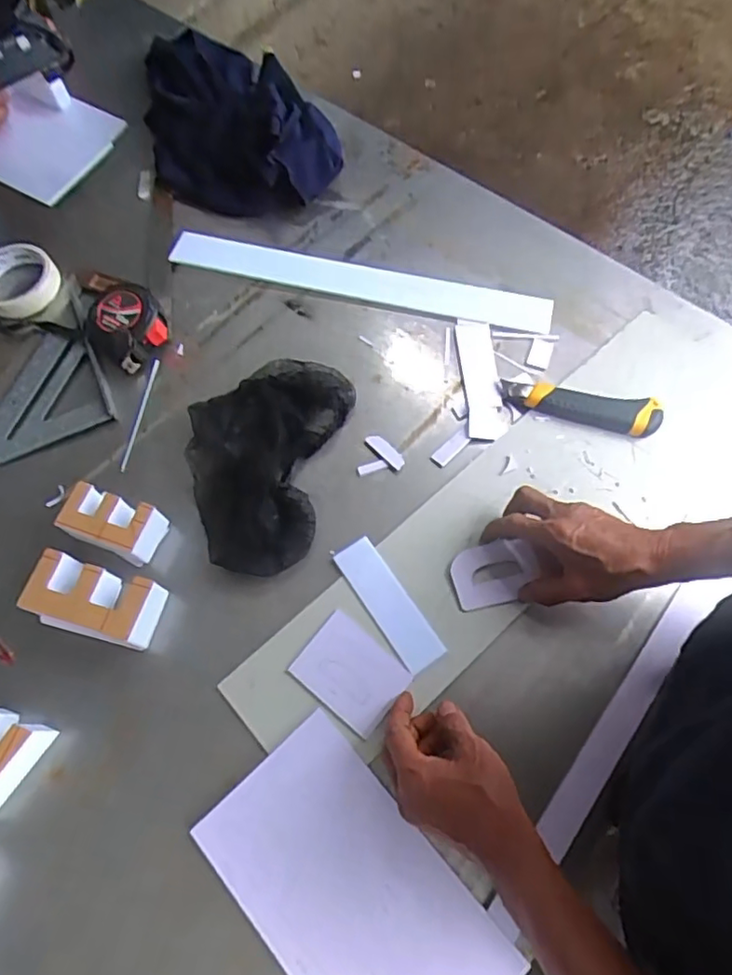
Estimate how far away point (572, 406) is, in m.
0.618
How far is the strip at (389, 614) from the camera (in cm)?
56.6
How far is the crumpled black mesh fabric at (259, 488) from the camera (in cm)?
61.6
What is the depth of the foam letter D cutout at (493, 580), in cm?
56.2
